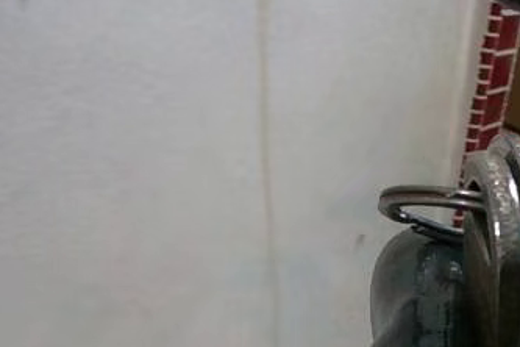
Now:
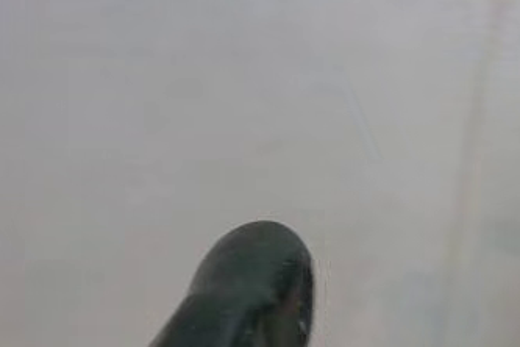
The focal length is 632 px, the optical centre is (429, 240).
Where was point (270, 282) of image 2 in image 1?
on the gripper
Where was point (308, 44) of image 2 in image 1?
[34, 70]
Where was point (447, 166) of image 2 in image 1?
[245, 178]
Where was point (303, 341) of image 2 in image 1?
on the gripper
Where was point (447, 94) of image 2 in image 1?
[226, 101]
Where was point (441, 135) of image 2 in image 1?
[229, 146]
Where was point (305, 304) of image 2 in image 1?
on the gripper
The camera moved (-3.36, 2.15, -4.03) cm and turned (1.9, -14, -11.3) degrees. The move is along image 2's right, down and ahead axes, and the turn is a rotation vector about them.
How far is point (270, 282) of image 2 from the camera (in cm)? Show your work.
In image 1: it moves with the camera, so can't triangulate
Depth ≈ 8.4 cm
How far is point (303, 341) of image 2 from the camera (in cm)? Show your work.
In image 1: it moves with the camera, so can't triangulate
Depth ≈ 9.4 cm
